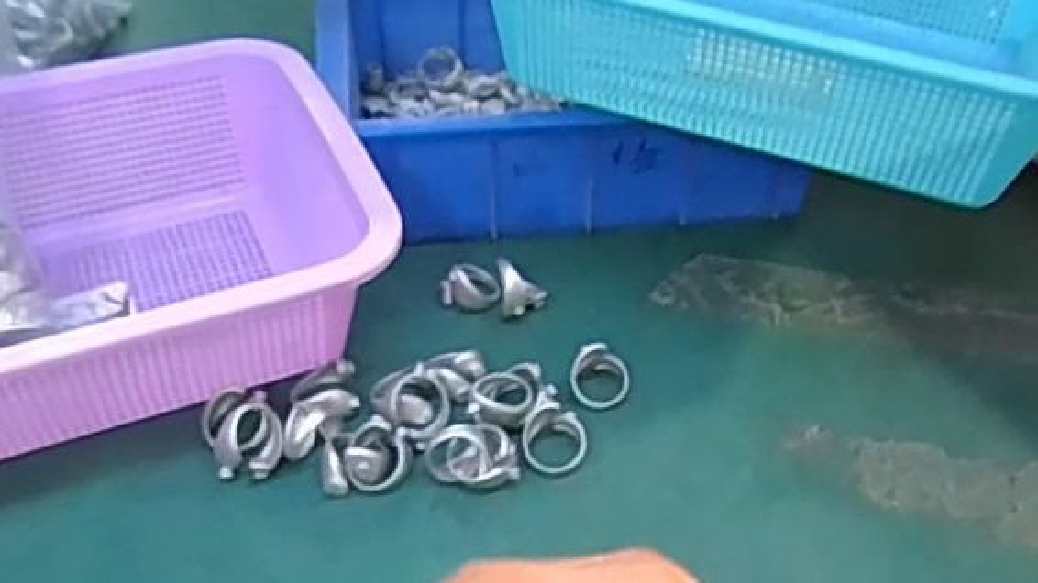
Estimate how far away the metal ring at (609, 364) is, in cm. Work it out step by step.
Opposite edges: (600, 341), (600, 410)
True span ≈ 2.8 cm
Span in the image = 410 - 341 = 69 px
Focal length ≈ 1050 px
Depth = focal length · true span / span in the image = 1050 · 2.8 / 69 = 42.6 cm
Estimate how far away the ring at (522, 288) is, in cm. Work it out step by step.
Opposite edges: (505, 258), (505, 317)
True span ≈ 2.6 cm
Span in the image = 317 - 258 = 59 px
Depth = focal length · true span / span in the image = 1050 · 2.6 / 59 = 46.3 cm
